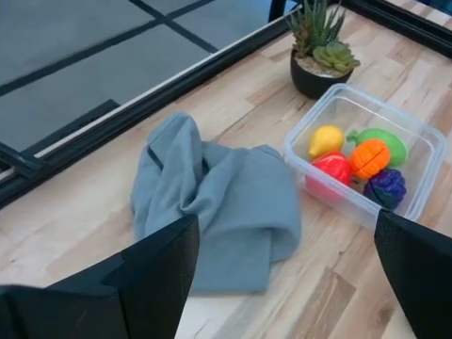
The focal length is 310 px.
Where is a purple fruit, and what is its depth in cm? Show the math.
Pixel: (384, 189)
Opposite edges: (371, 177), (403, 196)
Apparent size = √((403 − 371)² + (196 − 177)²) = 37 px
Actual size ≈ 4.2 cm
Depth = focal length × actual size ÷ apparent size = 310 × 4.2 ÷ 37 = 35.2 cm
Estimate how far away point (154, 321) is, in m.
0.072
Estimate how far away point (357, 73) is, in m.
0.570
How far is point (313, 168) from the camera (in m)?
0.339
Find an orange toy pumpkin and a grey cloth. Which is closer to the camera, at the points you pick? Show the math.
Orange toy pumpkin: at (370, 155), depth ≈ 37.2 cm
Grey cloth: at (211, 180), depth ≈ 31.1 cm
Depths: 31.1 < 37.2
Closer: grey cloth
